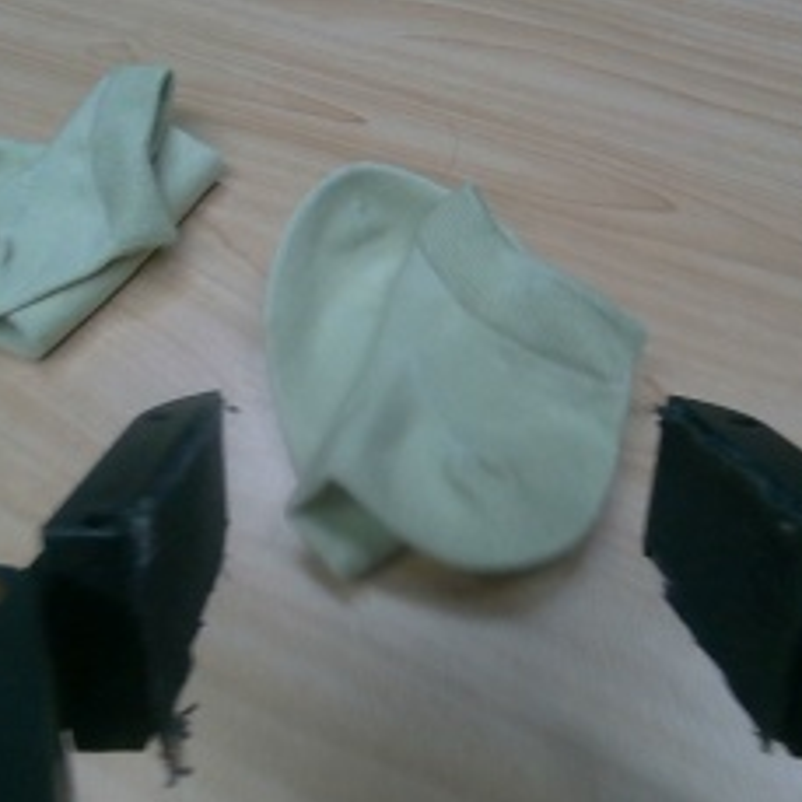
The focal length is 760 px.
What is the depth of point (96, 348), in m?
0.201
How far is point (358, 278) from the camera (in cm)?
19.8
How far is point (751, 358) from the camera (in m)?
0.185
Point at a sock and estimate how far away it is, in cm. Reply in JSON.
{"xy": [450, 355], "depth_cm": 17.2}
